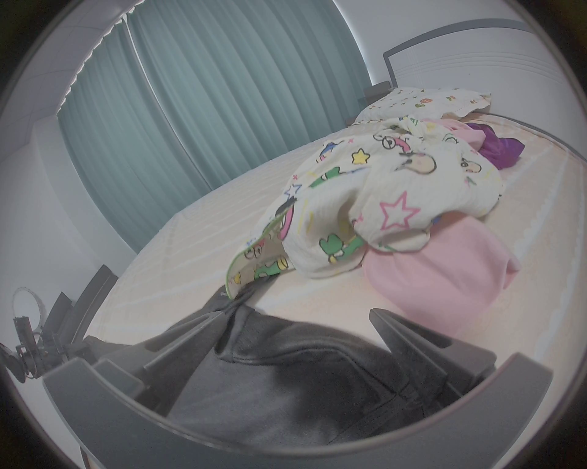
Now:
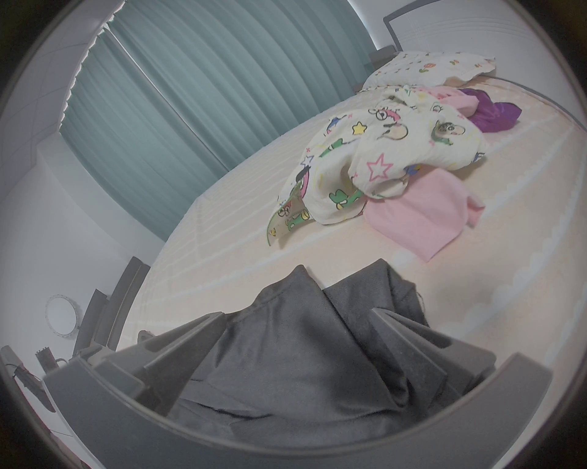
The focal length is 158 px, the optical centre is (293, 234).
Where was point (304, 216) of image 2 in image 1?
[282, 265]
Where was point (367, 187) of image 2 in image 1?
[374, 237]
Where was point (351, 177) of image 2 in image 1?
[353, 220]
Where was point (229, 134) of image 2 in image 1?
[218, 153]
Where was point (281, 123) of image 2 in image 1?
[271, 148]
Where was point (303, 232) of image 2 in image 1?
[279, 284]
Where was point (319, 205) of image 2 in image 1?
[304, 254]
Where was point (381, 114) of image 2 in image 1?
[388, 142]
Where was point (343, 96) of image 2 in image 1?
[334, 129]
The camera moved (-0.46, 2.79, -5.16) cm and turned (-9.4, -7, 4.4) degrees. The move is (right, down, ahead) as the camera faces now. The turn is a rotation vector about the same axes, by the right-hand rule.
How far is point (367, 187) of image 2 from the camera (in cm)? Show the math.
In image 1: (374, 237)
Lens distortion: small
With the camera's turn undone = (374, 237) rotated by (9.4, 7, -4.4) degrees = (401, 203)
Parallax in x = 401 − 367 = 34 px
Pixels from centre = 401 − 293 = 108 px
Depth = (focal length × move right − pixels from centre × move ahead) / parallax = (158 × (-0.46) − 108 × (-5.16)) / 34 = (-72.68 − (-557.28)) / 34 = 484.6 / 34 = 14.3 cm
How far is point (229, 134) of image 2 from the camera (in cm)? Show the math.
In image 1: (218, 153)
Lens distortion: too large to triangulate
Estimated depth ≈ 120.0 cm
